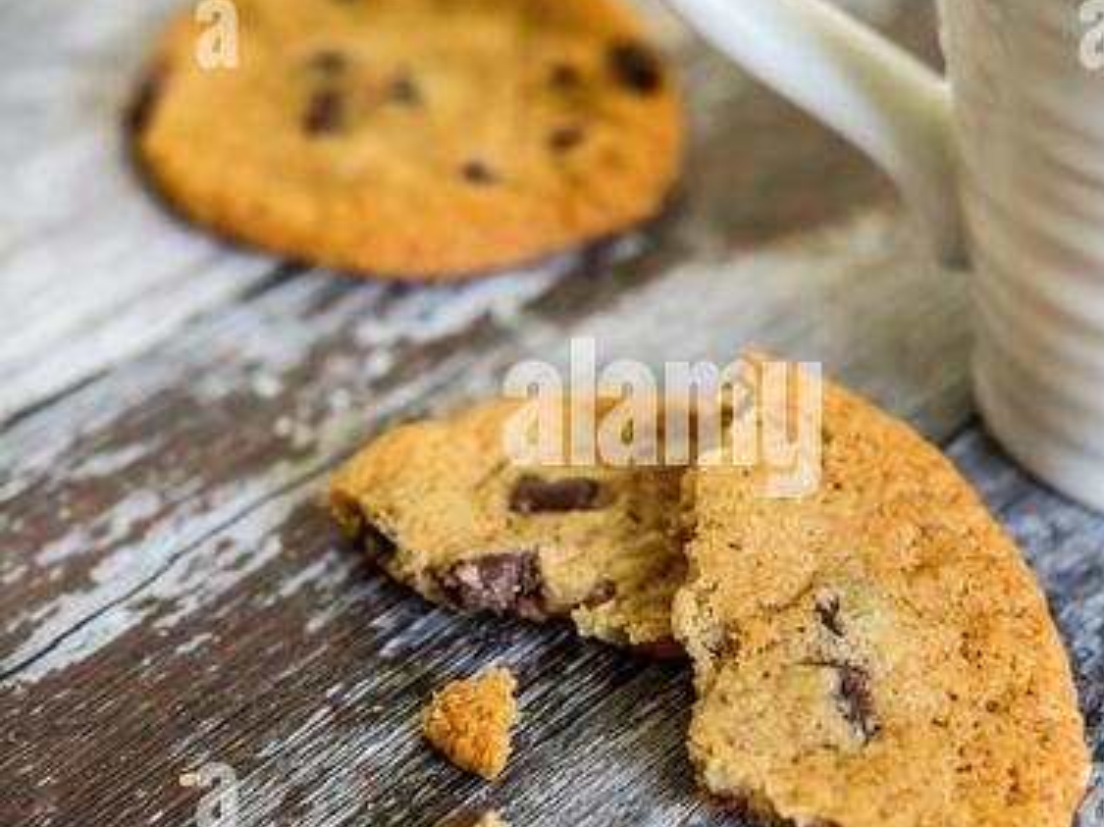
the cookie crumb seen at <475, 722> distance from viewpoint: 350 millimeters
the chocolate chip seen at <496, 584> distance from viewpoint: 364 millimeters
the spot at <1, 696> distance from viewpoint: 361 millimeters
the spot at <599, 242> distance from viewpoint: 438 millimeters
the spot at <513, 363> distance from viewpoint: 416 millimeters
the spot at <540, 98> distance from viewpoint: 456 millimeters
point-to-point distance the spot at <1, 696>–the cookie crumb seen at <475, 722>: 61 millimeters
